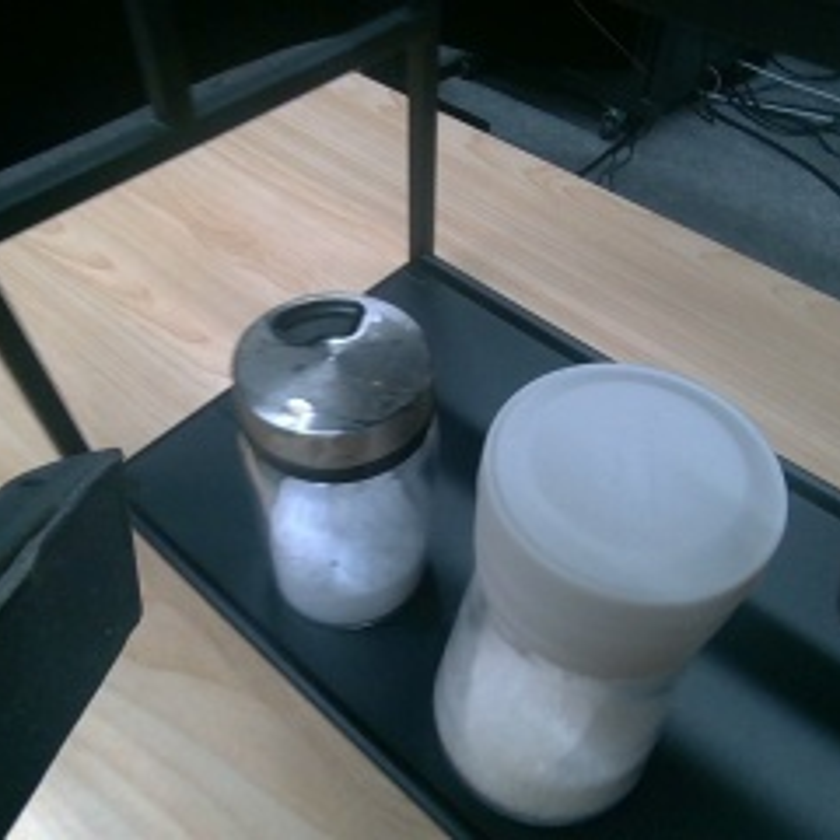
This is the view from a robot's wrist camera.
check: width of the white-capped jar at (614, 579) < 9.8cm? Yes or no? Yes.
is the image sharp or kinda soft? It's fairly soft, with fine detail smeared.
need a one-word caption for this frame Shakers
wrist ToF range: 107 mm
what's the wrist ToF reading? The wrist ToF reads 107 mm.
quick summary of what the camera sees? Two clear containers of white granular stuff, one with a shiny metal top and one with a white lid, sit on a black tray on a wood-look surface.
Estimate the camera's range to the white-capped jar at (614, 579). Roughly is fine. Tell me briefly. Somewhere near 13cm.
